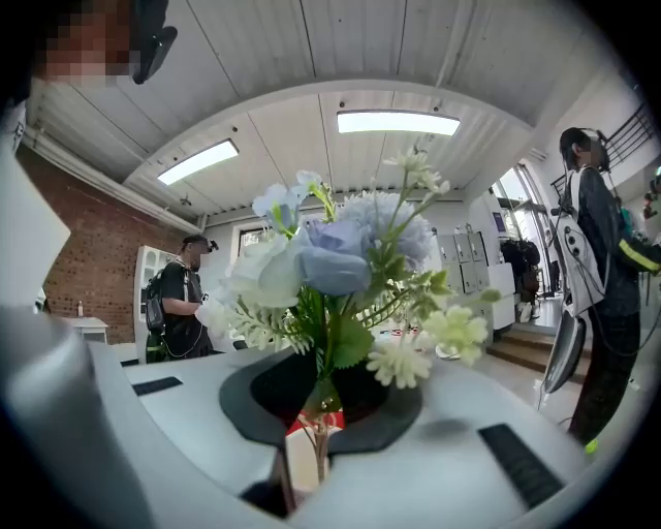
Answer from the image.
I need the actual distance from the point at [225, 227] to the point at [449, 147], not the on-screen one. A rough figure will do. 14 feet.
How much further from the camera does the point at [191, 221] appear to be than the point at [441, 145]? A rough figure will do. 4 feet.
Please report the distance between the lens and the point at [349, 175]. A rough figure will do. 7 feet.
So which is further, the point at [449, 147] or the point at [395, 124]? The point at [449, 147].
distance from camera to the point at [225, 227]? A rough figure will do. 10 feet.
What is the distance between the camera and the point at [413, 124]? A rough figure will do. 3 feet.
